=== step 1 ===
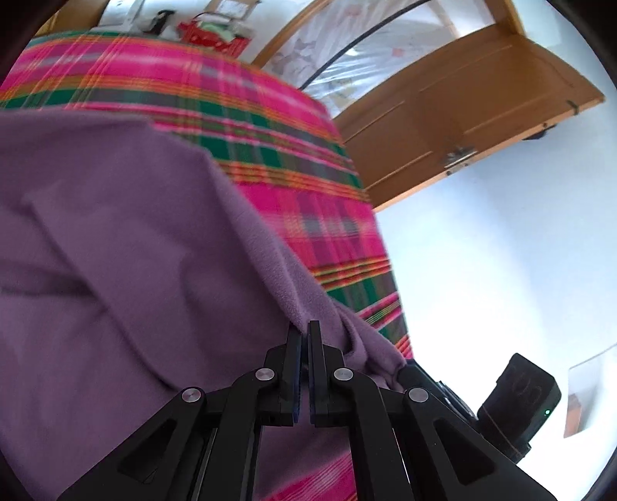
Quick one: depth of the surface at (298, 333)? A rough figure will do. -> 111 millimeters
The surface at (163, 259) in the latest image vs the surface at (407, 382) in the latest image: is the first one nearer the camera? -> Yes
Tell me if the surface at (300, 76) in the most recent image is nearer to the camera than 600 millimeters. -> No
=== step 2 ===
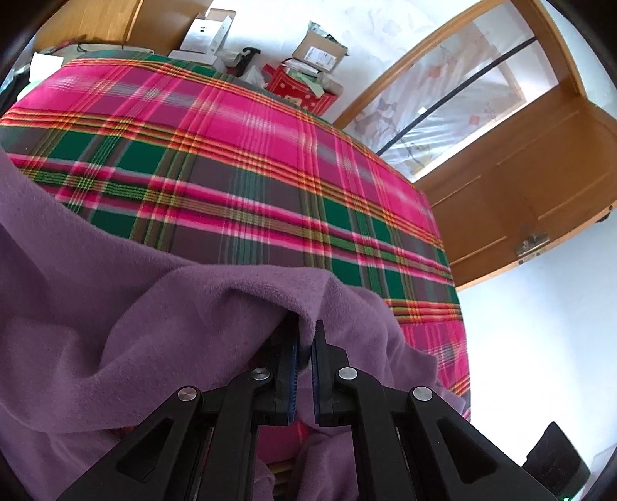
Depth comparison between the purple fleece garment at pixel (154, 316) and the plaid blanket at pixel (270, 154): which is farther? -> The plaid blanket
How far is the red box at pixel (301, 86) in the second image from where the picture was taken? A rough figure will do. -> 758 millimeters
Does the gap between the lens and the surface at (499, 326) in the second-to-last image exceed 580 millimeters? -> Yes
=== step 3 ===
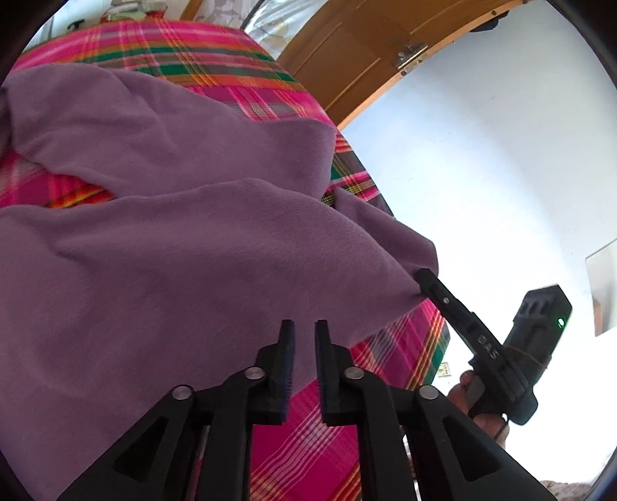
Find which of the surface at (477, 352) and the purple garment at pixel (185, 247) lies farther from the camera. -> The surface at (477, 352)
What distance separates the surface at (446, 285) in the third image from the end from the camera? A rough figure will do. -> 1095 millimeters
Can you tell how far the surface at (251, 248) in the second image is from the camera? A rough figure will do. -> 178 millimeters
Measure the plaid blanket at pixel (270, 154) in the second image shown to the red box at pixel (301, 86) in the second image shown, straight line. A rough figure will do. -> 791 millimeters
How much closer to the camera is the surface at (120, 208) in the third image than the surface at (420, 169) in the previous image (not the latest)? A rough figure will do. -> 1497 millimeters
